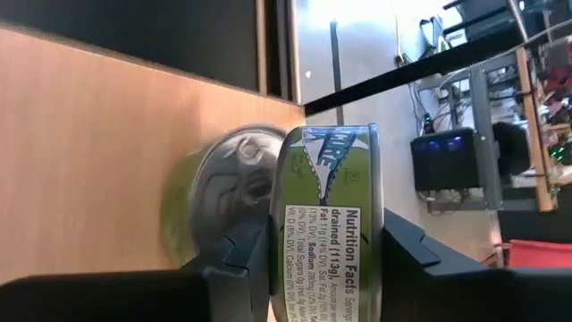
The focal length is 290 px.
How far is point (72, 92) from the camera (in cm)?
11.7
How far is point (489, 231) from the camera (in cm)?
379.1
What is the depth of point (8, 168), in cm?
10.2
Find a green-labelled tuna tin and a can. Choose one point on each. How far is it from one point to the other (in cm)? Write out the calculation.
Green-labelled tuna tin: pixel (326, 207), depth ≈ 8.3 cm
Can: pixel (219, 186), depth ≈ 12.7 cm
Offset in the image plane ≈ 4.2 cm
Depth offset = 12.7 − 8.3 = 4.4 cm
Distance = √(offset in the image plane² + depth offset²) = √(4.2² + 4.4²) = 6.1 cm
